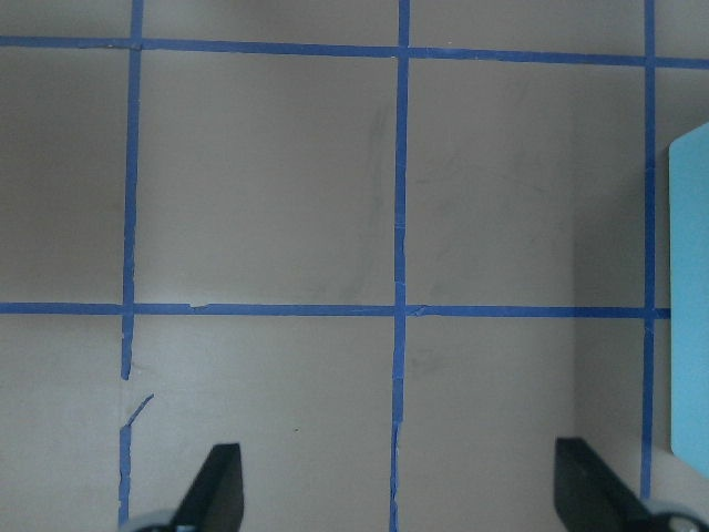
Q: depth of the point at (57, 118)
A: 46.1 centimetres
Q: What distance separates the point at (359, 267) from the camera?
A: 47.3 centimetres
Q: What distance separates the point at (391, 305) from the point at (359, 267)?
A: 4.6 centimetres
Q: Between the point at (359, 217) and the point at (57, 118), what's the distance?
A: 28.6 centimetres
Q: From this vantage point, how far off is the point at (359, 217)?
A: 47.3 centimetres
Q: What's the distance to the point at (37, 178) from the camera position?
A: 46.1 centimetres
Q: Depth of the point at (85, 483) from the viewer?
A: 46.2 centimetres
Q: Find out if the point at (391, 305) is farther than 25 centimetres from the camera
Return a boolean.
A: True
